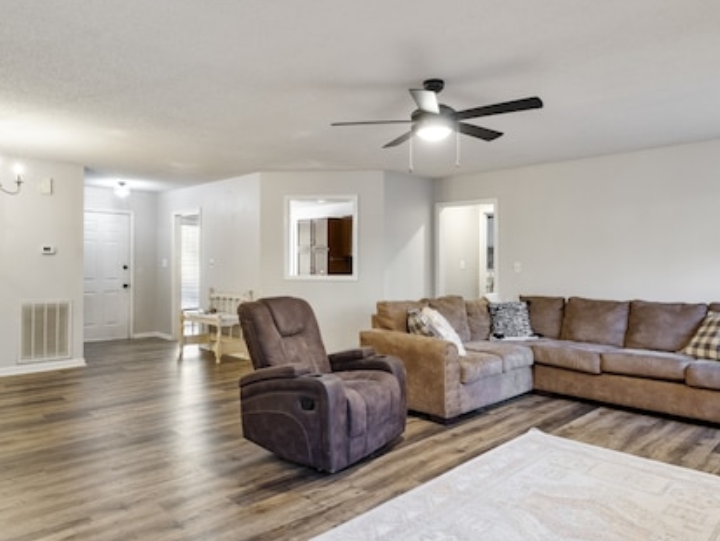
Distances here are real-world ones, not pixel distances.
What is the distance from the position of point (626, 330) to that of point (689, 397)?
3.55 ft

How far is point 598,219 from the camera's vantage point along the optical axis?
5.97 metres

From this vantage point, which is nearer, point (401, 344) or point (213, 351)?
point (401, 344)

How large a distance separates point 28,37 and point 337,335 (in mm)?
4760

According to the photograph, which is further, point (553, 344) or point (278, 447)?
point (553, 344)

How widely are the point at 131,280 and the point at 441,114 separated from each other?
276 inches

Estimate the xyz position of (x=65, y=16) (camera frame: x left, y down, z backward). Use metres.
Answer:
(1.46, -1.25, -2.48)

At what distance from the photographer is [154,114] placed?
413cm

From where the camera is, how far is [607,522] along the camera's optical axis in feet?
8.91

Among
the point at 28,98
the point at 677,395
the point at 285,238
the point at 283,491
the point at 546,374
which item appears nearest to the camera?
the point at 283,491

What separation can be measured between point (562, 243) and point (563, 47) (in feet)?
11.9

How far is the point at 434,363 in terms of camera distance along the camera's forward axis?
14.4ft

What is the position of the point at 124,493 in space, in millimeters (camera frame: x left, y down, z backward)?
(1344, 1264, -2901)

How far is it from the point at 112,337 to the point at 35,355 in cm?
254

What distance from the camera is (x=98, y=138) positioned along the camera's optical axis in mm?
4913

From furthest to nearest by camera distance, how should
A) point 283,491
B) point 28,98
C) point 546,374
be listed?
point 546,374
point 28,98
point 283,491

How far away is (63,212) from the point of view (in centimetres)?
612

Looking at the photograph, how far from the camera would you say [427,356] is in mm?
4467

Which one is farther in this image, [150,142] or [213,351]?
[213,351]

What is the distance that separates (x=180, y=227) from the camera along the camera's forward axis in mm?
8509

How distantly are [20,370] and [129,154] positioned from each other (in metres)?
2.80

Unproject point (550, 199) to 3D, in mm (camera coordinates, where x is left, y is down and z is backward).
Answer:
(-2263, -848, -6351)

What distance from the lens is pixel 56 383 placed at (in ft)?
17.8
